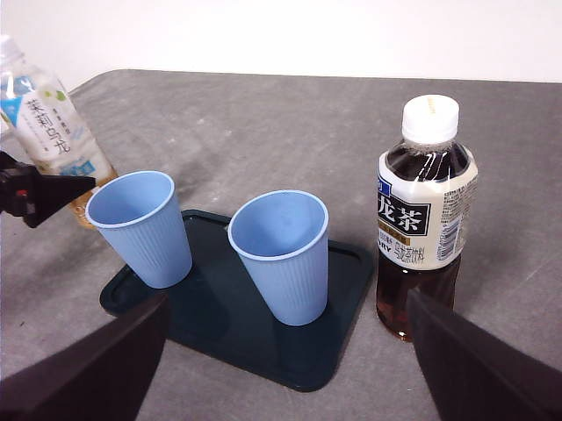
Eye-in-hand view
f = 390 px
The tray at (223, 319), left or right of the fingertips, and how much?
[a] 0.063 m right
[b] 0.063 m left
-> [b] 0.063 m left
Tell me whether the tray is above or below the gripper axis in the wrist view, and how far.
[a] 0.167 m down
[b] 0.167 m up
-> [a] 0.167 m down
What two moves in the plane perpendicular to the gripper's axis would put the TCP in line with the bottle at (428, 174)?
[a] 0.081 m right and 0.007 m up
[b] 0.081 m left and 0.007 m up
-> [a] 0.081 m right and 0.007 m up
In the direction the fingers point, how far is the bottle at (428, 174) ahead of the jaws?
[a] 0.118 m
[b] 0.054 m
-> [a] 0.118 m
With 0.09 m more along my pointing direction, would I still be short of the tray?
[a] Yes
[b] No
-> [a] Yes
